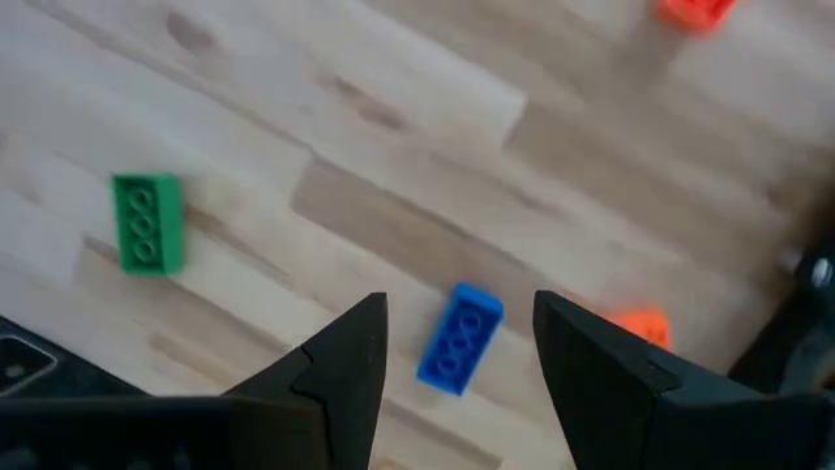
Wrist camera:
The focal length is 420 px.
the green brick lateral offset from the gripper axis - left 18.9 centimetres
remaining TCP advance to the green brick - 15.6 centimetres
